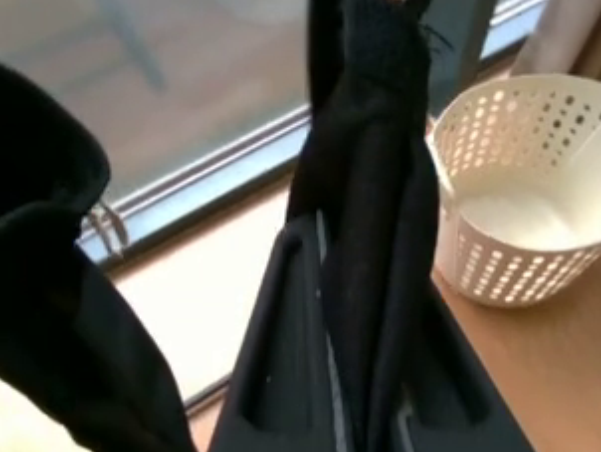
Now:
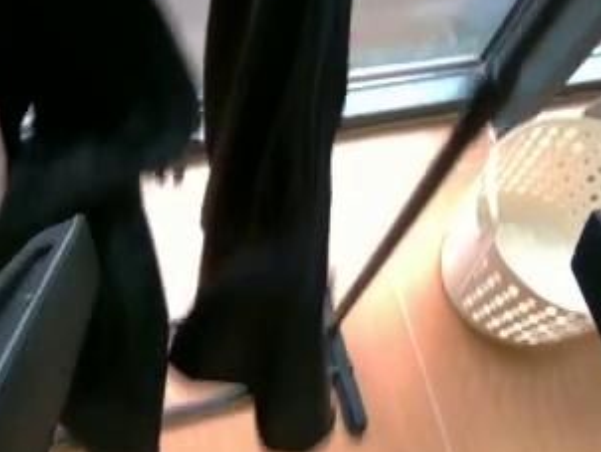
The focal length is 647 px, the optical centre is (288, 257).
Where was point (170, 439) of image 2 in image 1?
out of view
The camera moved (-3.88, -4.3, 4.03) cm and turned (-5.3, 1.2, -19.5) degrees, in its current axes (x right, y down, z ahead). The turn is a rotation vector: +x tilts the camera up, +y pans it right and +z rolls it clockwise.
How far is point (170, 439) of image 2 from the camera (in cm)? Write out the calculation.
Same point in image 1: out of view, so can't triangulate
Depth: about 109.5 cm
